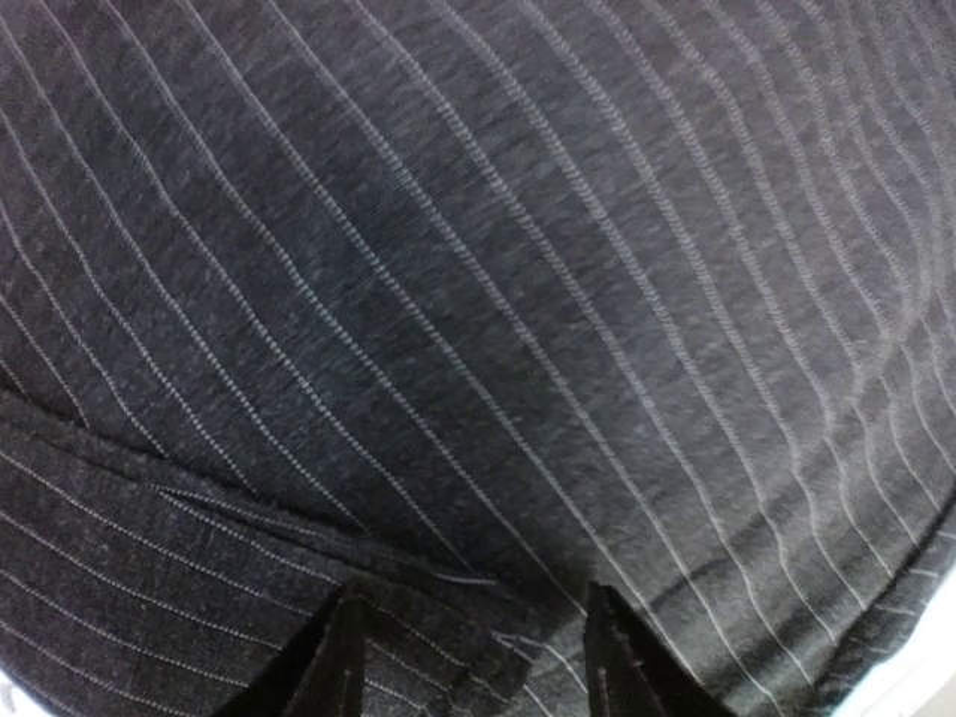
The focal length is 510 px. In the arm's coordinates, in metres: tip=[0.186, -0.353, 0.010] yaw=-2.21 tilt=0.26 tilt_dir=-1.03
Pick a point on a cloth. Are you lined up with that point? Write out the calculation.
Cloth: pixel (475, 306)
Spot straight below the gripper: (474, 609)
Gap right in the picture ≈ 0.001 m
Gap up in the picture ≈ 0.059 m
Picture right, in the arm's axes = (cos(yaw), sin(yaw)) = (cos(-2.21), sin(-2.21)) = (-0.597, -0.803)
Picture up, in the arm's axes = (-sin(yaw), cos(yaw)) = (0.803, -0.597)
Move = gap right × picture right + gap up × picture up = 0.001 × (-0.597, -0.803) + 0.059 × (0.803, -0.597) = (0.047, -0.036) m
Goal = tip + move = (0.186, -0.353) + (0.047, -0.036) = (0.233, -0.389) m
Distance to move = √(0.047² + (-0.036)²) = 0.059 m
Lined up (within 0.02 m)? 0.059 ≥ 0.02, so no
